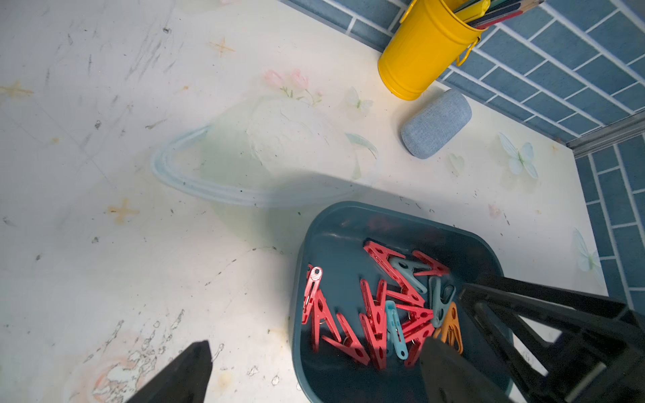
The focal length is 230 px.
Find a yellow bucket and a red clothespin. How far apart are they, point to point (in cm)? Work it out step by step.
Yellow bucket: at (433, 37), depth ≈ 28.6 cm
Red clothespin: at (350, 346), depth ≈ 23.6 cm
Gap in the image plane ≈ 35.7 cm
Depth gap = 28.6 − 23.6 = 5.0 cm
Total distance = √(gap in the image plane² + depth gap²) = √(35.7² + 5.0²) = 36.0 cm
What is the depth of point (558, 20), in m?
0.357
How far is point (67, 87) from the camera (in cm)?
21.6
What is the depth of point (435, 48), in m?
0.297
